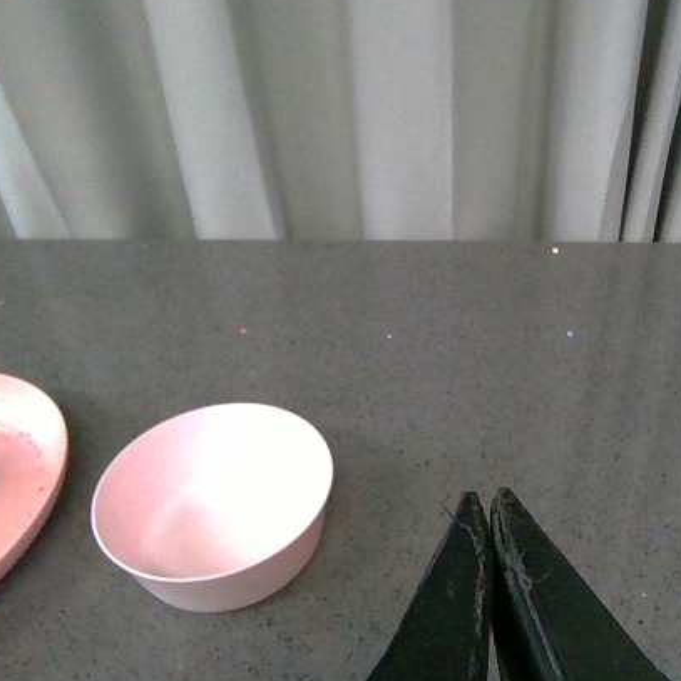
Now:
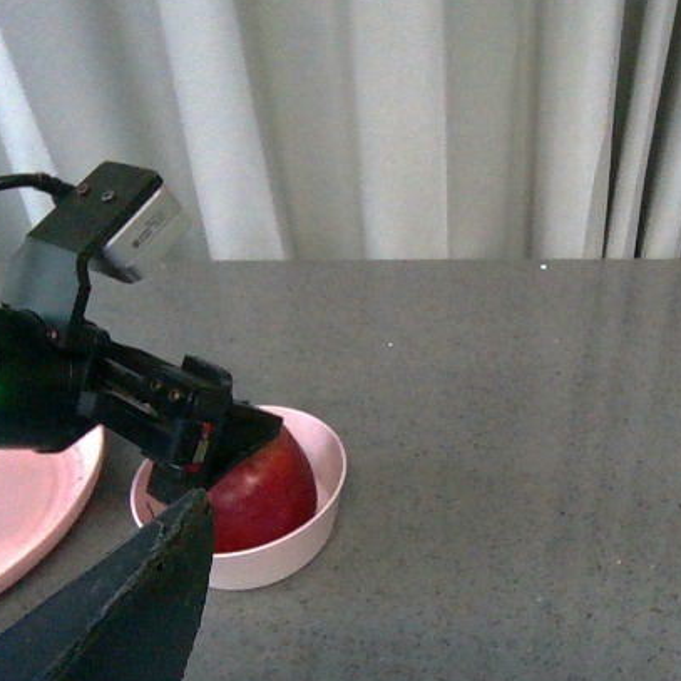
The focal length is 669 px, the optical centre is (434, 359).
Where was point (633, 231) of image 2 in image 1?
[653, 213]
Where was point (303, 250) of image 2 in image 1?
[297, 229]
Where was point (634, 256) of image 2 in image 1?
[654, 239]
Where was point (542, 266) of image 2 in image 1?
[554, 250]
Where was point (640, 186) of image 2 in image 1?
[662, 164]
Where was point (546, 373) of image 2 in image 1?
[559, 371]
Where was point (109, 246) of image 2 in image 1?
moved
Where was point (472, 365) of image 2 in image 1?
[479, 361]
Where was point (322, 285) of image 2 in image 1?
[316, 268]
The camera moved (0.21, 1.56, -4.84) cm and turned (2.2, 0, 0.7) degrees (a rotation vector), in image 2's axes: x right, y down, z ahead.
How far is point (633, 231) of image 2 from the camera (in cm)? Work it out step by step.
Match in image 1: (653, 213)
Lens distortion: small
With the camera's turn undone = (653, 213) rotated by (-2.2, 0, -0.7) degrees = (650, 237)
Disparity in x = 650 - 633 = 17 px
Pixels from centre = 650 - 434 = 216 px
Depth = (focal length · move right - pixels from centre · move ahead) / disparity = (669 · 0.21 - 216 · (-4.84)) / 17 = (140.49 - (-1045.44)) / 17 = 1185.93 / 17 = 69.8 cm
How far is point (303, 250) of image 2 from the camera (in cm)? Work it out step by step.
Match in image 1: (297, 229)
Lens distortion: small
With the camera's turn undone = (297, 229) rotated by (-2.2, 0, -0.7) degrees = (296, 257)
Disparity in x = 296 - 303 = -7 px, too small to triangulate
Estimated depth ≈ 75.0 cm
